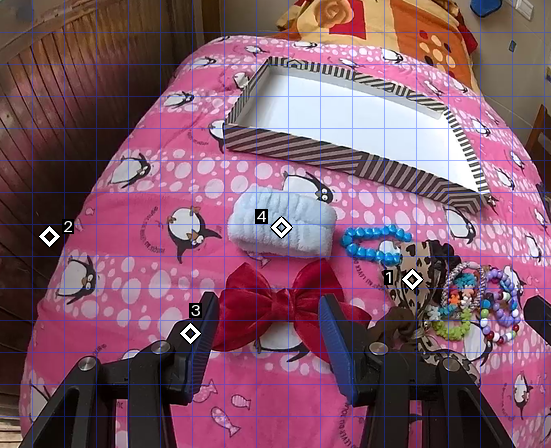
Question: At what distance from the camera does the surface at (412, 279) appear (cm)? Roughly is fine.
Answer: Estimated at 17 cm.

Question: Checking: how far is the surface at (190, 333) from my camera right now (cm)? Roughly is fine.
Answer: Close to 8 cm.

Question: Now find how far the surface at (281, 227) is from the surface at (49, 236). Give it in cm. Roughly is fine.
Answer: Best guess: 36 cm.

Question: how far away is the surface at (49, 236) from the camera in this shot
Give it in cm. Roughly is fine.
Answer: 28 cm or so.

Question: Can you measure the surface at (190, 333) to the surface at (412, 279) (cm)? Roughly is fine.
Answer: Somewhere around 16 cm.

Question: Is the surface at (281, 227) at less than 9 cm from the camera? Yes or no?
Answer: No.

